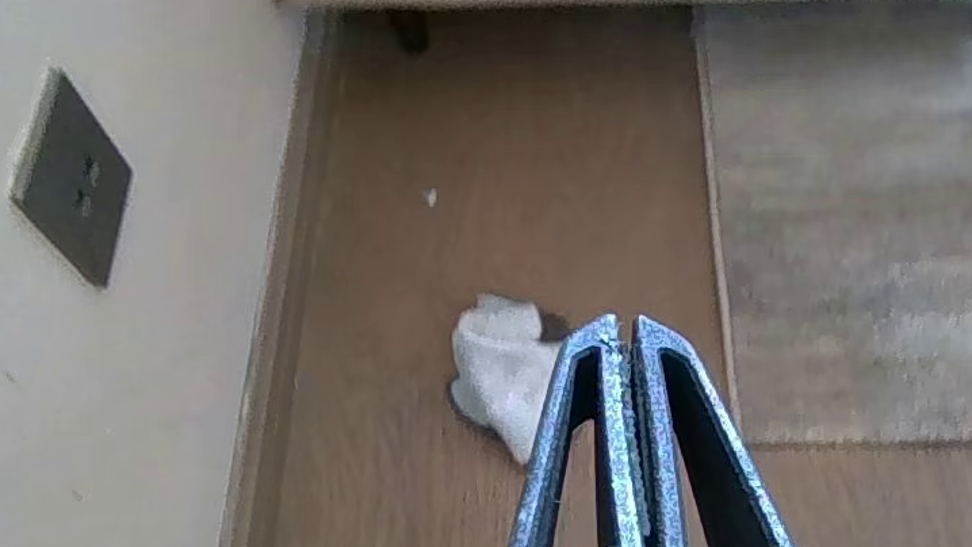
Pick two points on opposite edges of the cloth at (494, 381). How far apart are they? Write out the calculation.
Actual span ≈ 11.7 cm
Edge pixels: (480, 427), (521, 301)
Span in the image = √((521 − 480)² + (427 − 301)²) = 133 px
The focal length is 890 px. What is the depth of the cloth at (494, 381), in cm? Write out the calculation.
Distance = focal length × actual span ÷ span in the image = 890 × 11.7 ÷ 133 = 78.3 cm
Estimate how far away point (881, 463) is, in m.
0.772
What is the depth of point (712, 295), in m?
0.840
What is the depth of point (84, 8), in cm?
48.5
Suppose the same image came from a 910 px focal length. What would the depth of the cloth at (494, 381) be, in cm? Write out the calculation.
Distance = focal length × actual span ÷ span in the image = 910 × 11.7 ÷ 133 = 80.1 cm
